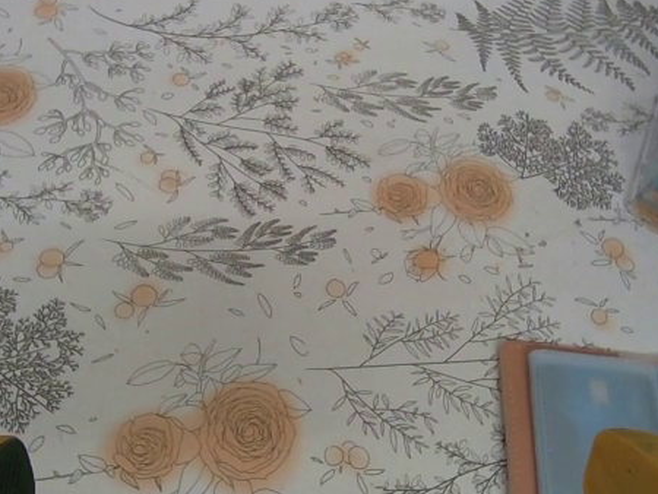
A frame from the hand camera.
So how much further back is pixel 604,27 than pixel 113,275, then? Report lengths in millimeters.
125 millimeters
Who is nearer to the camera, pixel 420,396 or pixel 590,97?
pixel 420,396
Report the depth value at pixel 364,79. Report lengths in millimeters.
339 millimeters
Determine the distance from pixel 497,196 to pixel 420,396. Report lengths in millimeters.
120 millimeters
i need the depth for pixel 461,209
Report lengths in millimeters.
309 millimeters
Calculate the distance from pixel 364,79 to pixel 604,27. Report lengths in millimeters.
175 millimeters
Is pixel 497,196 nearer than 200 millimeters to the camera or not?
no
